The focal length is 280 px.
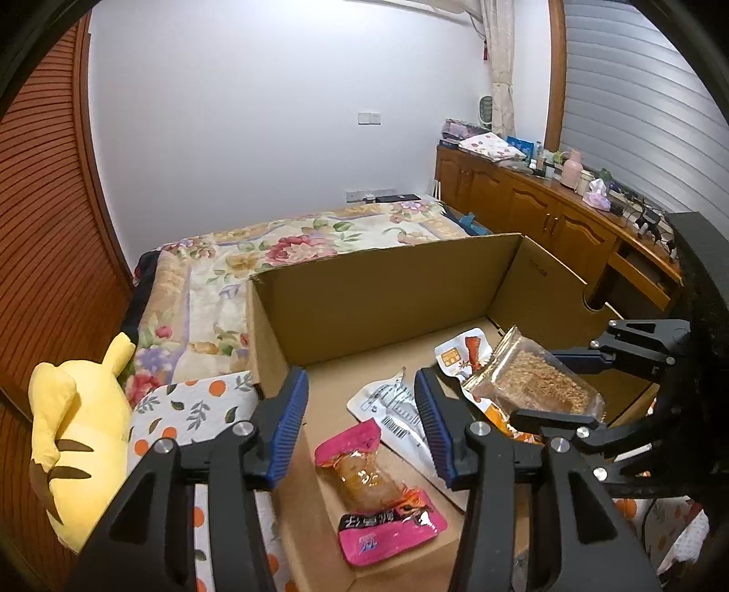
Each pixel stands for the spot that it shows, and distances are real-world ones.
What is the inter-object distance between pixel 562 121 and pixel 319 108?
64.63 inches

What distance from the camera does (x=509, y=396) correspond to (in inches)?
5.79

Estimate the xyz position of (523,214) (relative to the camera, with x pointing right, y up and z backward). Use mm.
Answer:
(937, 515, -1385)

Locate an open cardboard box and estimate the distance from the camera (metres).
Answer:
(387, 292), 0.273 metres

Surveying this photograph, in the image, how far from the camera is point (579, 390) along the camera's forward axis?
0.458 ft

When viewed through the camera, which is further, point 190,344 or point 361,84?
point 361,84

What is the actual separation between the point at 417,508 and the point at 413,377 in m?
0.14

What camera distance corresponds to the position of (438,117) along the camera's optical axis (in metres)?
1.77

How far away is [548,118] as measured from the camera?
124.6 centimetres

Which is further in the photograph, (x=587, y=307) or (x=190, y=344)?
(x=190, y=344)

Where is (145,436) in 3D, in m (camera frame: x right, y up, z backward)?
(-0.231, -0.143, -0.205)

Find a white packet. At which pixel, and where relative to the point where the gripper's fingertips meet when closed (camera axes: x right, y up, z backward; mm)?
[397, 410], offset (31, -61, -106)

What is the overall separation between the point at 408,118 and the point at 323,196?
0.87 meters

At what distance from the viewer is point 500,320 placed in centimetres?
33.6

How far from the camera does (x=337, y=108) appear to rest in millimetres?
1531

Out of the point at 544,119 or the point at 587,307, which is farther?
the point at 544,119

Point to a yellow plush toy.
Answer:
[78,437]

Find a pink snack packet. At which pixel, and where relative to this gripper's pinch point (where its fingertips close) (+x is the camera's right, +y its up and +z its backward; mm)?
[378,492], offset (12, -100, -35)

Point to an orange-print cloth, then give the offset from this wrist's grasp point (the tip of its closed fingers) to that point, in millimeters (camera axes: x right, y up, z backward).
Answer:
(192, 410), offset (-180, -79, -110)

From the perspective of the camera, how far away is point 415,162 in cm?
198.6

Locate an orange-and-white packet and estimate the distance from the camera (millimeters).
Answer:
(465, 355), 285 millimeters

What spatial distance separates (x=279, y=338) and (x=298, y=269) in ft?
0.24

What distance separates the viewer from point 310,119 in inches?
60.07
